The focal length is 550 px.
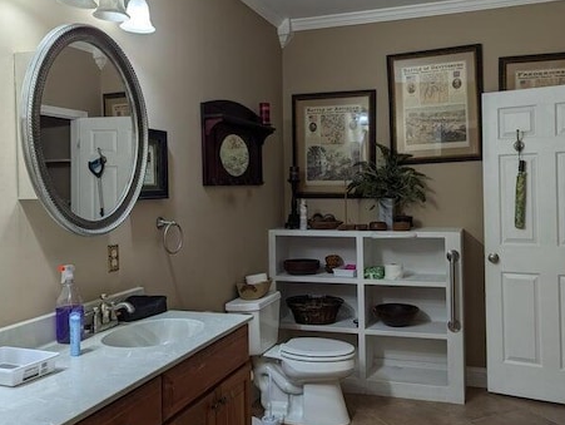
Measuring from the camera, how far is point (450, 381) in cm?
348

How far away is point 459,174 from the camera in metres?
3.78

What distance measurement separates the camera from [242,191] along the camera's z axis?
3.46 meters

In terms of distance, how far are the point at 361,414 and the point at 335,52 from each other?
2.53m

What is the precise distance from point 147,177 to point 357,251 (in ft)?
5.56

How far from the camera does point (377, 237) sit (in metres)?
3.65

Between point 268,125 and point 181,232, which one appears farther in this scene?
point 268,125

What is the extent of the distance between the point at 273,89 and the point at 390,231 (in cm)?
134

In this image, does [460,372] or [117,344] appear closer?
[117,344]

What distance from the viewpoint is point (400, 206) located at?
388 cm

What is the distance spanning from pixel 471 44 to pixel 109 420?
337 cm

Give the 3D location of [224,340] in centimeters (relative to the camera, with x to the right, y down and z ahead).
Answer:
(-21, 46, 201)

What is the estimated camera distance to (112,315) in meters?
2.11

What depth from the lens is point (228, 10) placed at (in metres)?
3.29

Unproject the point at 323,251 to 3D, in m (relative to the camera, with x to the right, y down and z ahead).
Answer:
(0.31, 0.29, 4.06)

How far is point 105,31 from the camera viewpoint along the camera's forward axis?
220 cm

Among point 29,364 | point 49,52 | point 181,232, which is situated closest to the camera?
point 29,364

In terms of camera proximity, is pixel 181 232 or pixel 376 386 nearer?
pixel 181 232

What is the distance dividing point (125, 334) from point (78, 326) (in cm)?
33

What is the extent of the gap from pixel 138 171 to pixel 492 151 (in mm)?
2306

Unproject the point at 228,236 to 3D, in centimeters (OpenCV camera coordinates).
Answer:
(-32, 14, 325)

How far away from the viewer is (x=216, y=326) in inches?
81.0

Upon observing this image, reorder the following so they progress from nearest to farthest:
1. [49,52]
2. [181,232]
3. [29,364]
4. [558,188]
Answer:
[29,364] < [49,52] < [181,232] < [558,188]
